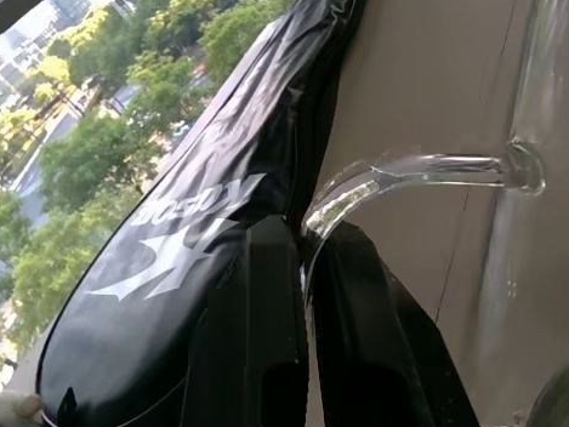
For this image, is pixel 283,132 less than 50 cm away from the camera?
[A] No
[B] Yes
[B]
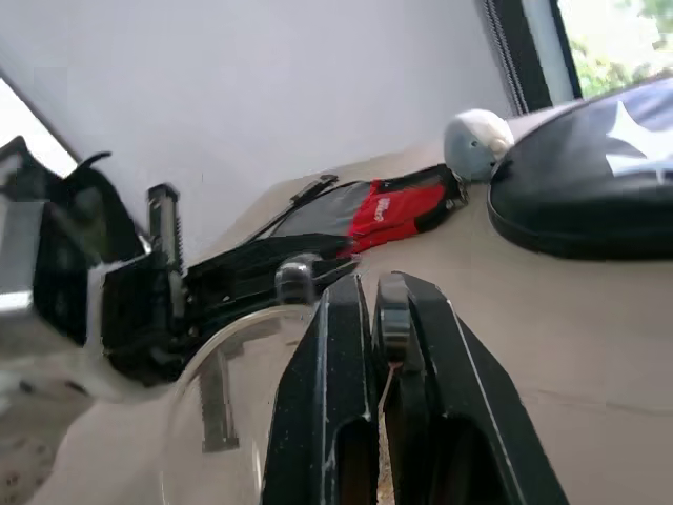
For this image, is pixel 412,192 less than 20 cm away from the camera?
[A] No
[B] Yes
[A]
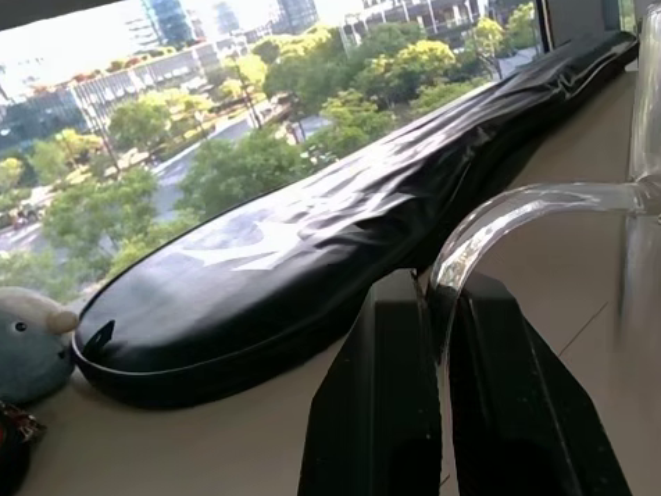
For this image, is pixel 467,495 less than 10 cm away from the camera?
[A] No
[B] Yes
[B]
